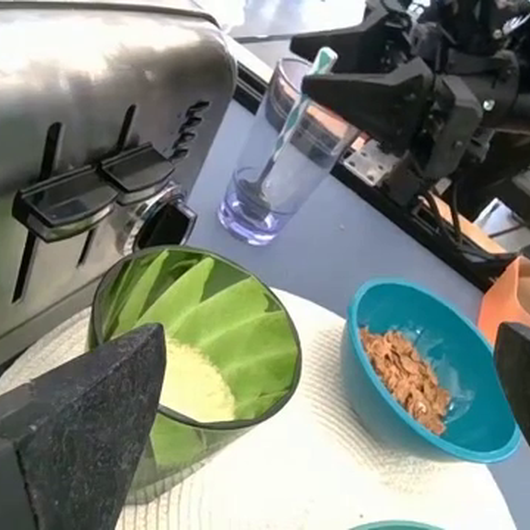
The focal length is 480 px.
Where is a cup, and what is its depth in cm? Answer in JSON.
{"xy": [273, 184], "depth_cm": 41.2}
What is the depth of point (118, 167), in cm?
20.3
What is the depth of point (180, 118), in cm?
24.0
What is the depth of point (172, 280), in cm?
22.8
